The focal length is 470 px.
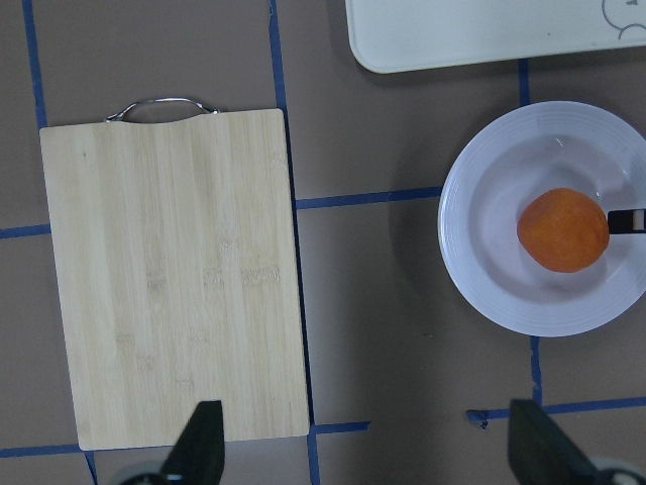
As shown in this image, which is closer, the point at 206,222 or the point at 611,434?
the point at 206,222

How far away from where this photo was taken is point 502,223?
46.9 cm

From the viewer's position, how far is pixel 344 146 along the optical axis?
0.468 metres

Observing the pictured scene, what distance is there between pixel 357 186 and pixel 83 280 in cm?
29.2

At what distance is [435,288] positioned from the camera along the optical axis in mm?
482

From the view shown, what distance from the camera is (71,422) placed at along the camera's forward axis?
0.496 metres

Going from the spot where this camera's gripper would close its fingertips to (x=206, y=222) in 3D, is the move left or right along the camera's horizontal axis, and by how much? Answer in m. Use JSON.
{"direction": "left", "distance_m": 0.131}

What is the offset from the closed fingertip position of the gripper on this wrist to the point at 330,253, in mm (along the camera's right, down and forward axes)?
(-7, -49, 318)

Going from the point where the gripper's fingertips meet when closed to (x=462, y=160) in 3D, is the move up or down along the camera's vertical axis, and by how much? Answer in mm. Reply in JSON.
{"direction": "up", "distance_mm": 136}

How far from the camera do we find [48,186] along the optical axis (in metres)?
0.463

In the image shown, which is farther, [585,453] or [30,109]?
[585,453]

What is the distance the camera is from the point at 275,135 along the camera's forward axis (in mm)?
456

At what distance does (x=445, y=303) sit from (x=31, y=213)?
1.421 feet

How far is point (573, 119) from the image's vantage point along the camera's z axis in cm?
43.6

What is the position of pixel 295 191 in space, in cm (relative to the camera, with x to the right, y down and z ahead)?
(-3.1, -5.3, 47.3)

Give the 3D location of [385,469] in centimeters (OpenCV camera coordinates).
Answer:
(6.3, 24.0, 49.9)

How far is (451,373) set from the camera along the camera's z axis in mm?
490

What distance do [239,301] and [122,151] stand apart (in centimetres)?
18.7

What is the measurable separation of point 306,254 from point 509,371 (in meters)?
0.245

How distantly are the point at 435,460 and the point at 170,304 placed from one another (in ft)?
1.059

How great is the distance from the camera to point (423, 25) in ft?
1.490

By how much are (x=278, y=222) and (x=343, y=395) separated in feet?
0.636

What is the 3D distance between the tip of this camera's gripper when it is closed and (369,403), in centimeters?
35.2

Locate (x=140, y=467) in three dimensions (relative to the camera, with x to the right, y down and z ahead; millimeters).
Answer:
(-198, 239, 501)
